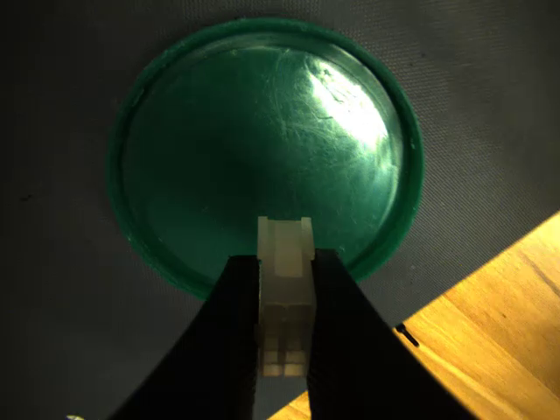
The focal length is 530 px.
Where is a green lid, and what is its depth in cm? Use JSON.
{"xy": [273, 118], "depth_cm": 16.4}
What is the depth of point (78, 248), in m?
0.19
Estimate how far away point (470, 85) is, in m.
0.17
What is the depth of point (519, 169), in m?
0.19
